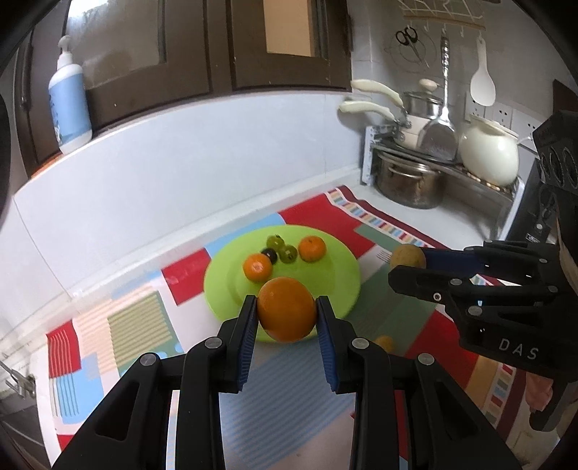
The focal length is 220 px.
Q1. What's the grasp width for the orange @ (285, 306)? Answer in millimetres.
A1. 28 mm, roughly.

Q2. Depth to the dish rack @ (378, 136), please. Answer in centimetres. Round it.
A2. Looks like 48 cm.

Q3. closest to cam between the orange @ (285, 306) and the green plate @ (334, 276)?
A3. The orange, I think.

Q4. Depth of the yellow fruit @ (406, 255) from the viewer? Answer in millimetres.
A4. 138 mm.

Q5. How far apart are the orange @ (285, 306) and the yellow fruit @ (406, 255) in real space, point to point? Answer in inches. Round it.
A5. I get 4 in.

